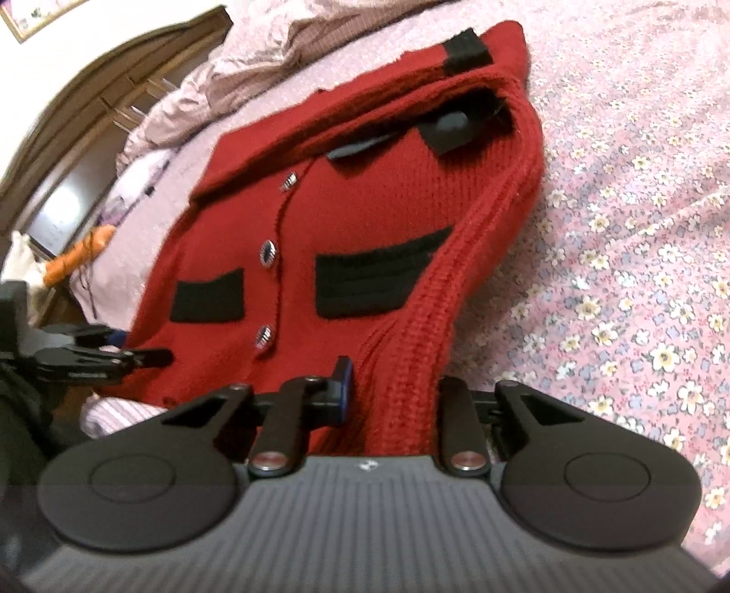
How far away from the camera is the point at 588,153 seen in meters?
0.163

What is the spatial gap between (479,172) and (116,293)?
2.114 feet

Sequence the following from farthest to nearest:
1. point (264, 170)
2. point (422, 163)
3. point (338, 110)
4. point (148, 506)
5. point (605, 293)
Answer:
1. point (264, 170)
2. point (338, 110)
3. point (422, 163)
4. point (605, 293)
5. point (148, 506)

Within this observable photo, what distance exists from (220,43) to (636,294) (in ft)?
7.639

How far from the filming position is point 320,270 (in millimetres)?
235

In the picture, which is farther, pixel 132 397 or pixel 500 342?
pixel 132 397

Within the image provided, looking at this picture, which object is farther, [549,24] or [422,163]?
[549,24]

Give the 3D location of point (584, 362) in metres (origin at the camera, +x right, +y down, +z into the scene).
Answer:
(0.085, 0.032, 0.113)

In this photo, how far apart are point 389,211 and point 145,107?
1.681 meters

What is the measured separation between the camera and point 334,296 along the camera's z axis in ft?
0.728

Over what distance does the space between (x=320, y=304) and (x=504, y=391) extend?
0.528ft

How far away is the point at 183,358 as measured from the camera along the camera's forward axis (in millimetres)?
284

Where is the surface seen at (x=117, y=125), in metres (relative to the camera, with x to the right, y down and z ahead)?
(-1.149, -0.713, 1.103)

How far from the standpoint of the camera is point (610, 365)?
10.4 centimetres

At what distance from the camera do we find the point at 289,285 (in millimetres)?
253

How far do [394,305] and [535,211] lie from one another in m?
0.095

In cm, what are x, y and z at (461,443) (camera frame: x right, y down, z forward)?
(1.9, 3.3, 6.2)

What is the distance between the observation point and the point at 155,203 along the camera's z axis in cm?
64.6

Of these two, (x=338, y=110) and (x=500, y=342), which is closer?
(x=500, y=342)

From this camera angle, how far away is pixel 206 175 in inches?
15.31

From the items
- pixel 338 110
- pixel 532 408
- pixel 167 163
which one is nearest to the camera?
pixel 532 408

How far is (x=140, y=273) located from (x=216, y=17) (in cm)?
216.9

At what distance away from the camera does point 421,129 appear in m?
0.241
